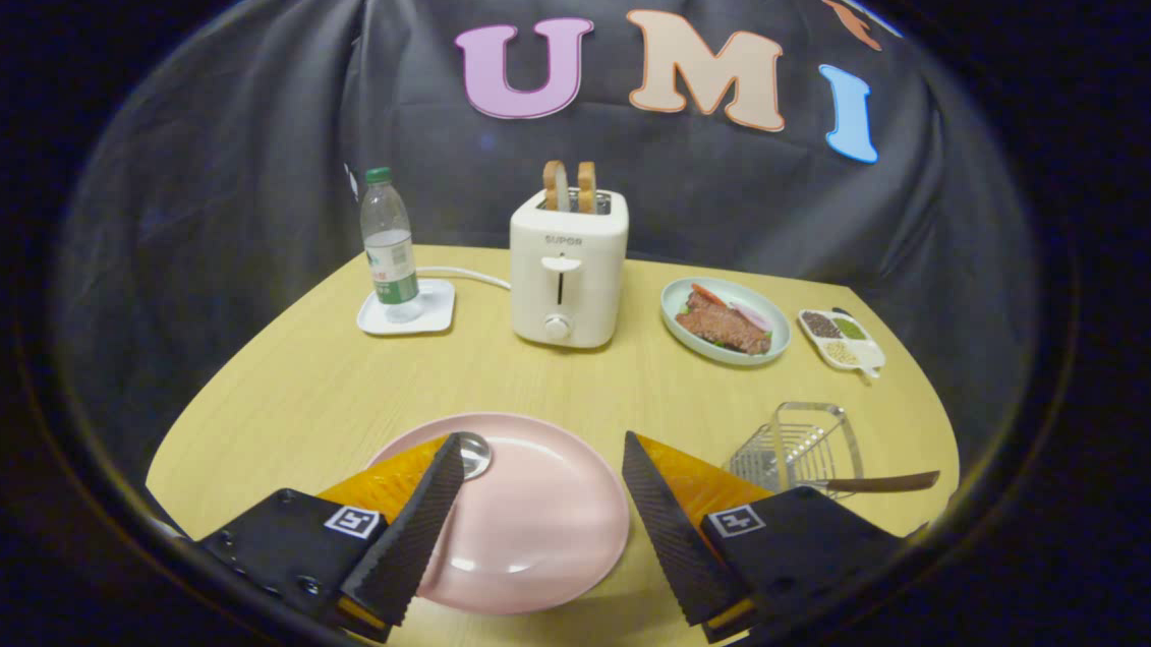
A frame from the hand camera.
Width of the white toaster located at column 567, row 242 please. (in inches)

4.6 in

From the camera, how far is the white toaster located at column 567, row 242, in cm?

32.3 cm

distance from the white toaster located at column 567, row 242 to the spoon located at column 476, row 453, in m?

0.240 m

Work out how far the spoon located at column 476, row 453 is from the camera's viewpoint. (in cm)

25.6 cm

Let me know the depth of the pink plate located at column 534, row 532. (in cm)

20.0 cm

